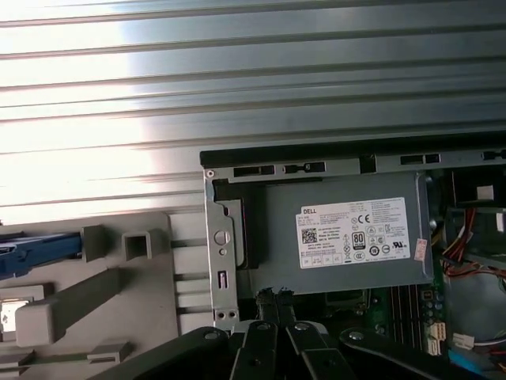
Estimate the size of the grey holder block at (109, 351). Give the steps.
Real span ≈ 4.2 cm
Opposite edges: (92, 351), (131, 351)
Span in pixels = 131 - 92 = 39 px
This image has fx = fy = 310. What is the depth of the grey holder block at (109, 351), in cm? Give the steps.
Depth = focal length · real span / span in pixels = 310 · 4.2 / 39 = 33.4 cm
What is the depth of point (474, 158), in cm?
20.9
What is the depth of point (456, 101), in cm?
37.9
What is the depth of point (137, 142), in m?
0.374
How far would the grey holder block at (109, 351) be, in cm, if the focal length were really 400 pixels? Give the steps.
Depth = focal length · real span / span in pixels = 400 · 4.2 / 39 = 43.1 cm
